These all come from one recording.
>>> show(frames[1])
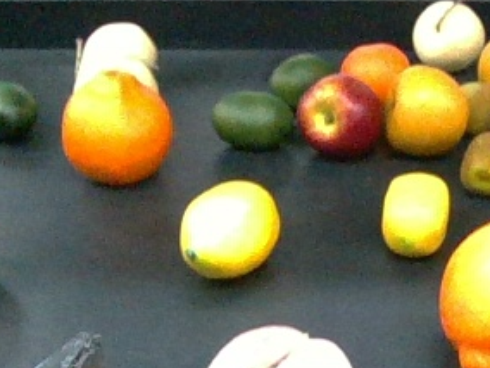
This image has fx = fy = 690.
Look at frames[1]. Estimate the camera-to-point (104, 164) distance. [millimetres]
~637 millimeters
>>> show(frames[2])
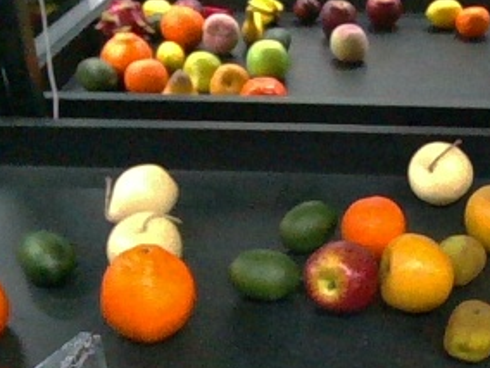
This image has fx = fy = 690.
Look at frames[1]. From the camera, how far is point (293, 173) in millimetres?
~657 millimeters
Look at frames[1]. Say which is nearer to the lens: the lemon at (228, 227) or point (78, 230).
the lemon at (228, 227)
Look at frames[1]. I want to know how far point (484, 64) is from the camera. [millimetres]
~762 millimeters
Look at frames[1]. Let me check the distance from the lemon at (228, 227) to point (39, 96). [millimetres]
~439 millimeters
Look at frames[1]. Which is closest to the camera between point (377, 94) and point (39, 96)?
point (377, 94)
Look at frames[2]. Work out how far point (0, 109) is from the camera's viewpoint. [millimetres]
~1096 millimeters
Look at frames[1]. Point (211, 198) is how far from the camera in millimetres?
~517 millimeters
